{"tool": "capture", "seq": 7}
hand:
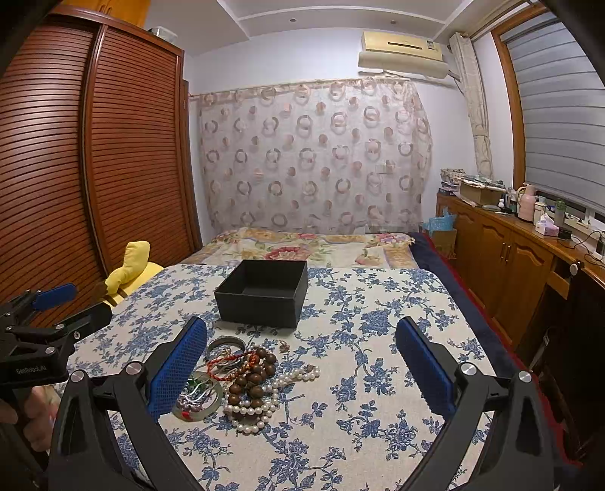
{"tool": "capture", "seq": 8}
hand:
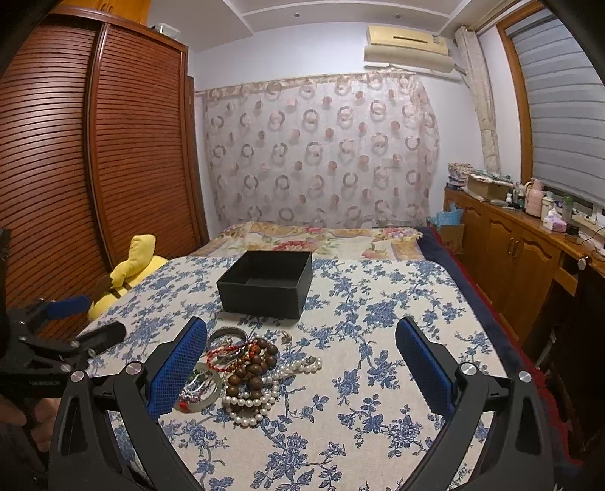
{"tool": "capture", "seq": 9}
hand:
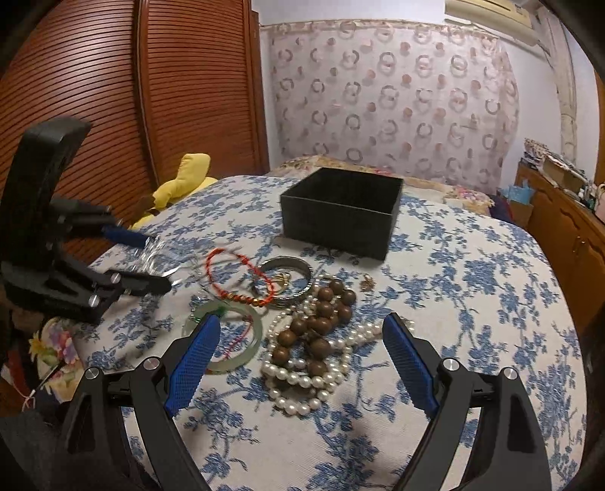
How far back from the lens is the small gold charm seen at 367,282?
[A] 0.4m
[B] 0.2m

B

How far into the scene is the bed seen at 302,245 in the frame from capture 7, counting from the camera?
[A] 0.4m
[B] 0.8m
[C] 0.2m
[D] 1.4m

D

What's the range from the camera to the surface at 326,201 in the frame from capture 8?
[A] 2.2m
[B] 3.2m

A

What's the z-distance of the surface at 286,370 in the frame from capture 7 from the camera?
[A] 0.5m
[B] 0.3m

B

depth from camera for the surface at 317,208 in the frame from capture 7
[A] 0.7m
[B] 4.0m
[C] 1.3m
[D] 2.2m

D

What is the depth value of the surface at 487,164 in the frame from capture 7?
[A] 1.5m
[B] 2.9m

A

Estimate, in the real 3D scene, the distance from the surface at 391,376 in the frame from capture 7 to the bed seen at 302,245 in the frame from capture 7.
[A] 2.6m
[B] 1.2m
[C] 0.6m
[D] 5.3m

B

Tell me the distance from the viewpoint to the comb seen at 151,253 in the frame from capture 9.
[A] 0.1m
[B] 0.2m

B

